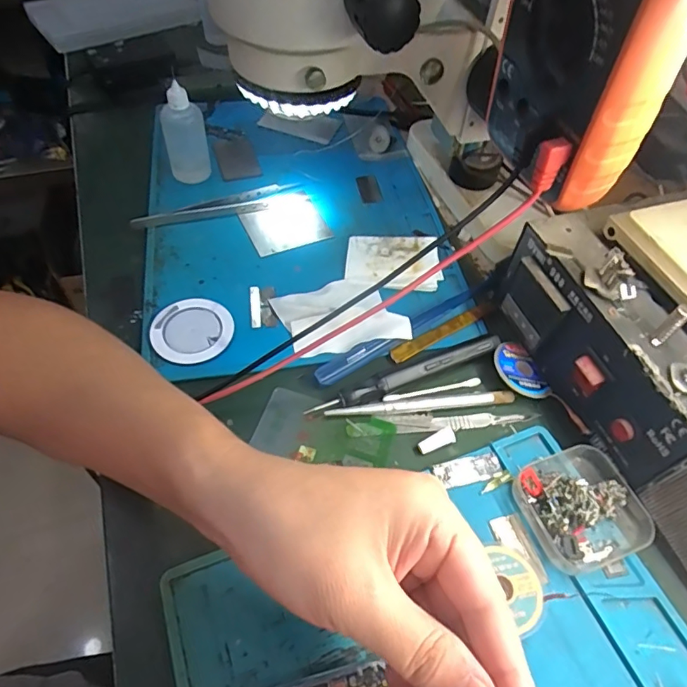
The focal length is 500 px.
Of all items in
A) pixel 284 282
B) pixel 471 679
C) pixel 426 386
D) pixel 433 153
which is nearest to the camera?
pixel 471 679

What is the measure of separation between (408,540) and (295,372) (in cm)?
17.8

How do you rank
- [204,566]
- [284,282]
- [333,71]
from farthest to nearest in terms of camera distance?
1. [284,282]
2. [333,71]
3. [204,566]

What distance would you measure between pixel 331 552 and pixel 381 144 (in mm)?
419

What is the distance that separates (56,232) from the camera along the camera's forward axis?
1290mm

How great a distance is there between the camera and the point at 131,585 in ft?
0.877

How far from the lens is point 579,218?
12.92 inches

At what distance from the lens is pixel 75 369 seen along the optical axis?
252 mm

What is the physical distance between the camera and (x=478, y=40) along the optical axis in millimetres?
322

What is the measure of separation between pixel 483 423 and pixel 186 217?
29.2 centimetres

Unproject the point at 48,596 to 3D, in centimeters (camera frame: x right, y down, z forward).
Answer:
(-56.4, 48.3, 95.3)

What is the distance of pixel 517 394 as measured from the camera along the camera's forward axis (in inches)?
13.31

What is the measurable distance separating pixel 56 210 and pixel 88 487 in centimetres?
67.1

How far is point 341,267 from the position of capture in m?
0.398

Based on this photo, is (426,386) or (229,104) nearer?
(426,386)

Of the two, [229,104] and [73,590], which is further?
[73,590]

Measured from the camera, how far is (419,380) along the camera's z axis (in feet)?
1.114

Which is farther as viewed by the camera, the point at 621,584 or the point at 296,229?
the point at 296,229

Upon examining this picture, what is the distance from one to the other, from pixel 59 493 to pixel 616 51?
115.3cm

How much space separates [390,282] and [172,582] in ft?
0.805

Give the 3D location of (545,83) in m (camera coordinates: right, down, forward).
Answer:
(0.093, -0.120, 0.230)

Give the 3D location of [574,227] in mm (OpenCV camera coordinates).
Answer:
(148, -74, 319)

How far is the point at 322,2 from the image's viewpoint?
260 millimetres
